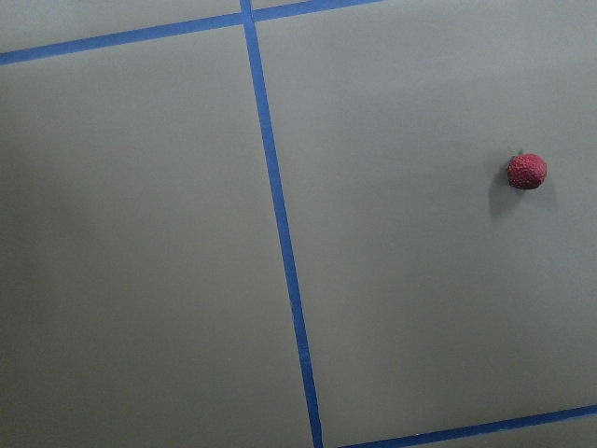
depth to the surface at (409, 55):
0.37 m
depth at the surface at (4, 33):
0.37 m
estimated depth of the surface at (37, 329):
0.39 m
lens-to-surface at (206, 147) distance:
0.37 m
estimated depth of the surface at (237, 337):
0.39 m
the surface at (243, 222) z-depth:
0.38 m
